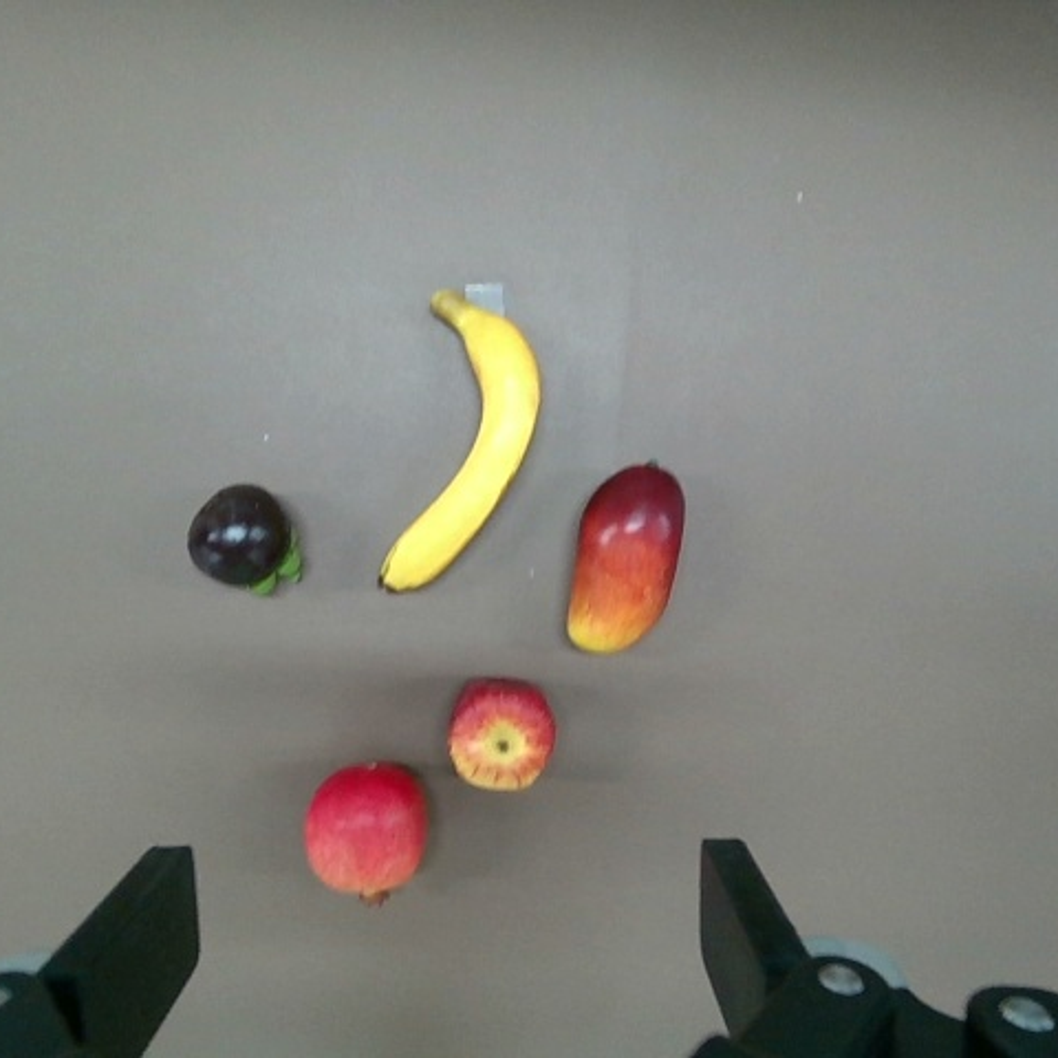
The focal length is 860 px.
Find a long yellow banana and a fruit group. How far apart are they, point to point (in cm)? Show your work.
Long yellow banana: pixel (503, 362), depth ≈ 52.0 cm
Fruit group: pixel (364, 821), depth ≈ 50.6 cm
Gap in the image plane ≈ 28.7 cm
Depth gap = 52.0 - 50.6 = 1.4 cm
Straight-line distance = √(gap in the image plane² + depth gap²) = √(28.7² + 1.4²) = 28.7 cm
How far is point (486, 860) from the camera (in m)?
0.577
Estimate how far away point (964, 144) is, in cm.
54.6
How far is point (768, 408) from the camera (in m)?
0.557
